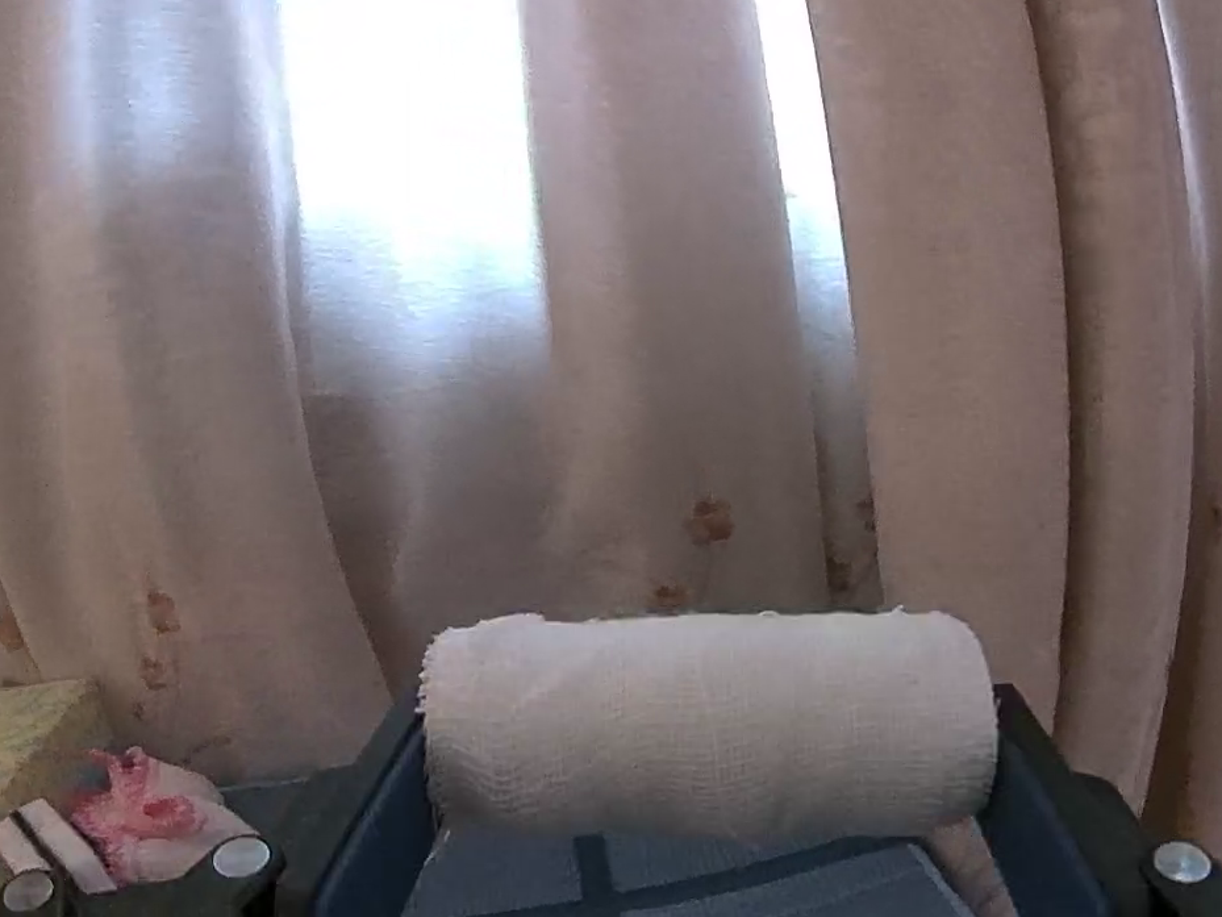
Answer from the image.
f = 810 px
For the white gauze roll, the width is 30 mm.
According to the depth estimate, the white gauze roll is 97 mm from the camera.
